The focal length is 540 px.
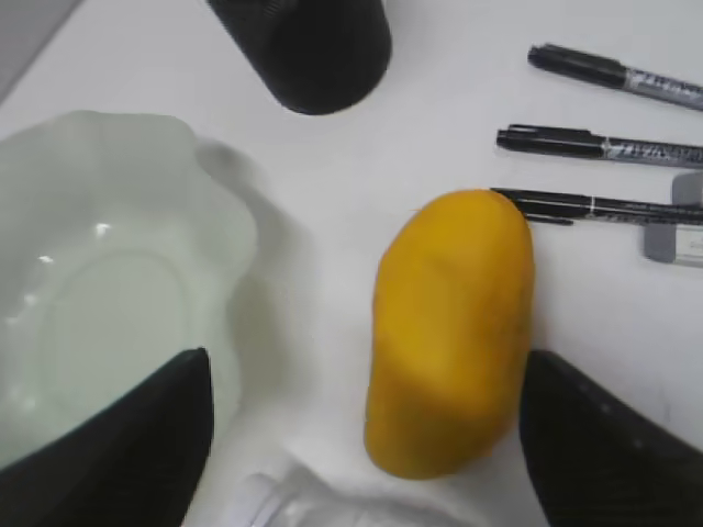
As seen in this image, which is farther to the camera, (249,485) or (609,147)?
(609,147)

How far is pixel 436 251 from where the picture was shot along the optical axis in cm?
20.9

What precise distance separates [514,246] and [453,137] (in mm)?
99

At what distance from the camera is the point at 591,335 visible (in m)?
0.239

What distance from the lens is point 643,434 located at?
83 millimetres

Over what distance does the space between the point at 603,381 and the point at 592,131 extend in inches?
4.77

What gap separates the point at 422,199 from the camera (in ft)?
0.924

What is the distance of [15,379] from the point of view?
29.9cm

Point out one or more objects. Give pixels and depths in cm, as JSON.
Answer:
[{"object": "pen holder", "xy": [313, 49], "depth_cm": 26.1}]

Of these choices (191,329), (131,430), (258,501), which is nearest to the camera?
(131,430)

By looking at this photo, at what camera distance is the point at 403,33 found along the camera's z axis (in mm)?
320

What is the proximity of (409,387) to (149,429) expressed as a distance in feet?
0.403

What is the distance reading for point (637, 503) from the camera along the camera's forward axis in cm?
7.3

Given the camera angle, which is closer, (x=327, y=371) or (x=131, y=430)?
(x=131, y=430)

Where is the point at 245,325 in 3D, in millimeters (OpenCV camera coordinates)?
(-56, 43, 285)

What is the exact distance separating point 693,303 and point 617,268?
32 millimetres

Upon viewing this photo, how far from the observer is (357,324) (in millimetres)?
269

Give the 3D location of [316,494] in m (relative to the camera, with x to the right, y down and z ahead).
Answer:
(-0.015, 0.107, 0.232)
